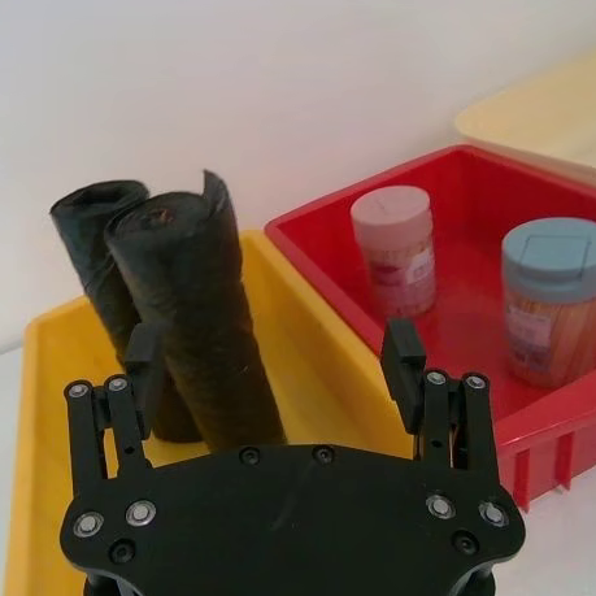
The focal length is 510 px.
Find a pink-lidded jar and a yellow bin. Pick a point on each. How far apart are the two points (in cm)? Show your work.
Pink-lidded jar: at (391, 217), depth ~ 32.3 cm
Yellow bin: at (325, 373), depth ~ 30.6 cm
Gap in the image plane ~ 10.5 cm
Depth gap = 32.3 - 30.6 = 1.7 cm
Distance = sqrt(gap in the image plane**2 + depth gap**2) = sqrt(10.5**2 + 1.7**2) = 10.6 cm
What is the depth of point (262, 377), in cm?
25.2
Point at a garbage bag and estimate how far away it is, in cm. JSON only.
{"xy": [82, 214], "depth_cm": 23.6}
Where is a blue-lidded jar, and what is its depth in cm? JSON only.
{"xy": [558, 260], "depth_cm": 24.2}
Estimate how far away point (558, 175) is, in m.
0.329
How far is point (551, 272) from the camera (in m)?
0.239
